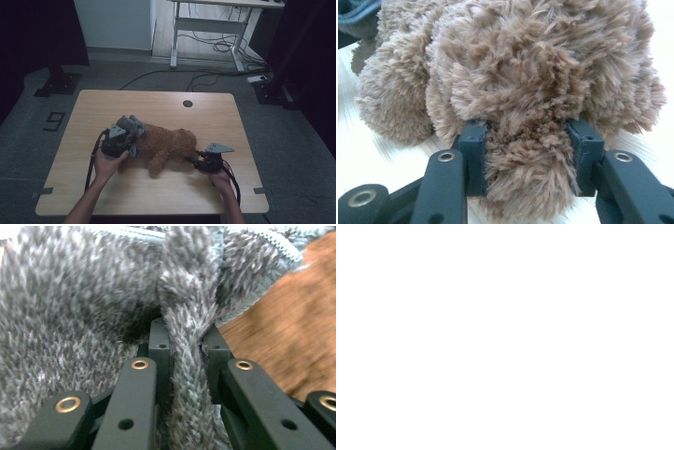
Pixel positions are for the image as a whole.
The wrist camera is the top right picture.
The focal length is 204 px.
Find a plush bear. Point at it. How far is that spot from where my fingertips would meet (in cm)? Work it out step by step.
Where the fingertips would meet: pixel (520, 123), depth ≈ 11.2 cm
Plush bear: pixel (517, 60), depth ≈ 7.7 cm
Ahead = object depth − fingertip depth = 7.7 − 11.2 = -3.5 cm
Right of the fingertips ≈ -0.4 cm
Down from the fingertips ≈ -2.6 cm
Distance = √(ahead² + right² + down²) = √((-3.5)² + (-0.4)² + (-2.6)²) = 4.4 cm
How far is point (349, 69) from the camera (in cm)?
34.1
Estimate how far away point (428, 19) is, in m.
0.14
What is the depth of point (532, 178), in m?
0.08
